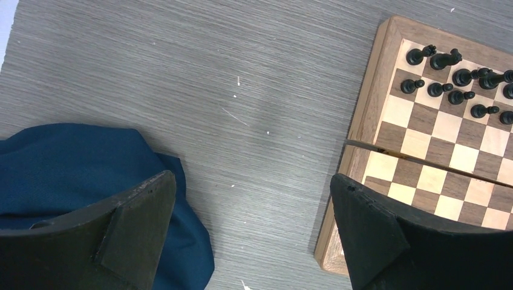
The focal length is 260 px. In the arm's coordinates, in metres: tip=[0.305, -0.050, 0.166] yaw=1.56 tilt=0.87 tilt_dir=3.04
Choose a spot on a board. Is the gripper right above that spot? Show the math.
Board: pixel (462, 199)
Spot straight below the gripper: (240, 161)
Error right in the picture ≈ 0.251 m
Error up in the picture ≈ -0.043 m
Picture right, in the arm's axes = (cos(yaw), sin(yaw)) = (cos(1.56), sin(1.56)) = (0.011, 1.000)
Picture up, in the arm's axes = (-sin(yaw), cos(yaw)) = (-1.000, 0.011)
Move = error right × picture right + error up × picture up = 0.251 × (0.011, 1.000) + (-0.043) × (-1.000, 0.011) = (0.046, 0.251) m
New position = tip + move = (0.305, -0.050) + (0.046, 0.251) = (0.351, 0.201) m
Length of the move = √(0.046² + 0.251²) = 0.255 m
Lined up (within 0.02 m)? 0.255 ≥ 0.02, so no
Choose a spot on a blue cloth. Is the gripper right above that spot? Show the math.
Blue cloth: pixel (72, 163)
Spot straight below the gripper: (240, 161)
Error right in the picture ≈ -0.145 m
Error up in the picture ≈ 0.003 m
Picture right, in the arm's axes = (cos(yaw), sin(yaw)) = (cos(1.56), sin(1.56)) = (0.011, 1.000)
Picture up, in the arm's axes = (-sin(yaw), cos(yaw)) = (-1.000, 0.011)
Move = error right × picture right + error up × picture up = -0.145 × (0.011, 1.000) + 0.003 × (-1.000, 0.011) = (-0.005, -0.145) m
New position = tip + move = (0.305, -0.050) + (-0.005, -0.145) = (0.300, -0.195) m
Length of the move = √((-0.005)² + (-0.145)²) = 0.145 m
Lined up (within 0.02 m)? 0.145 ≥ 0.02, so no
